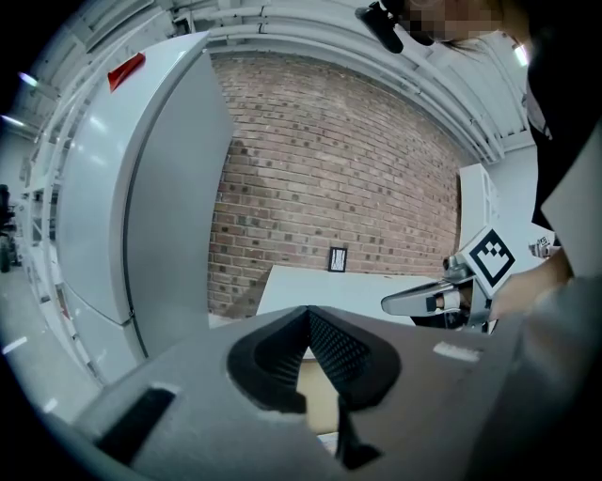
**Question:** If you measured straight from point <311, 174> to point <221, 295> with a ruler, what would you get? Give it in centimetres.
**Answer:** 91.9 centimetres

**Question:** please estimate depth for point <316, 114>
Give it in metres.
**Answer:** 0.778 metres

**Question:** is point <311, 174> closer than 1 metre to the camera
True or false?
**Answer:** true

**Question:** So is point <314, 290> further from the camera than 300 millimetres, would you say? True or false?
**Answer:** true

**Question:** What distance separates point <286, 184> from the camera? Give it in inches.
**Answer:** 30.9 inches

